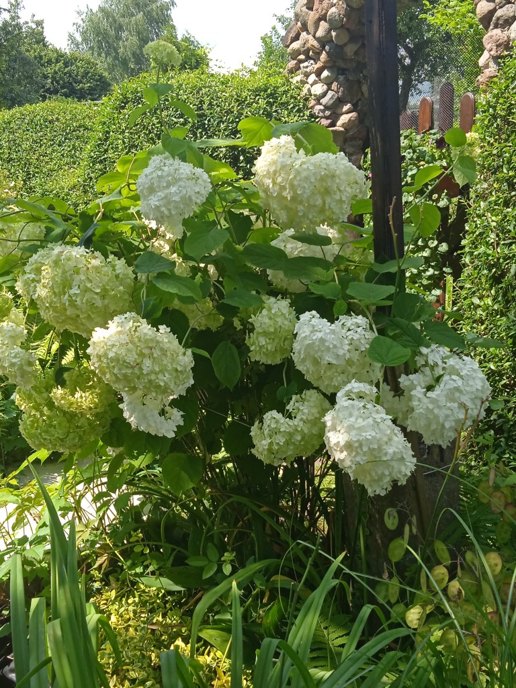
The large white flower ball at (77,287) width (centimeters)? Tell me briefly.
Answer: Just about 19 cm.
The broad heart-shaped leaf at (308,137) or the tall grass blade at (19,620): which one is nearer the camera? Answer in a sentence.
Answer: The tall grass blade is the nearer one.
Tell me the distance from the camera to the large white flower ball at (77,287). Report lengths in centimeters. Tell me briefly.
Answer: 161 cm, roughly.
